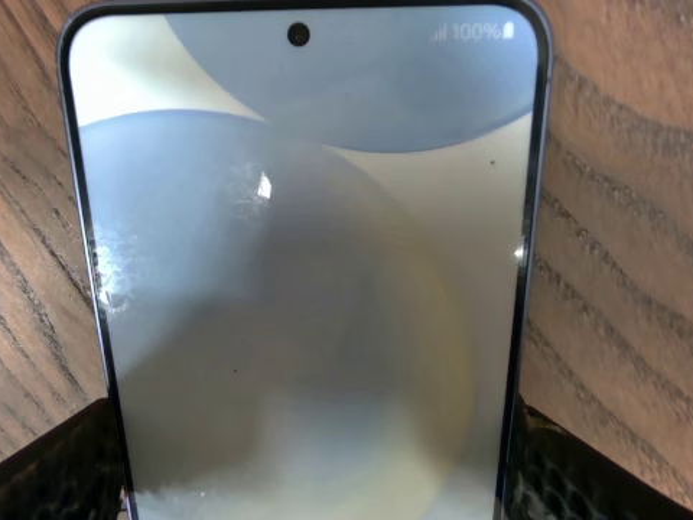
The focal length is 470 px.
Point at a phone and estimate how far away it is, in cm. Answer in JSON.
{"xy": [308, 135], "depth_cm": 7.4}
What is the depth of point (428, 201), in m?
0.08
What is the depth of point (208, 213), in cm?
7.7
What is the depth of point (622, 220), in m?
0.09
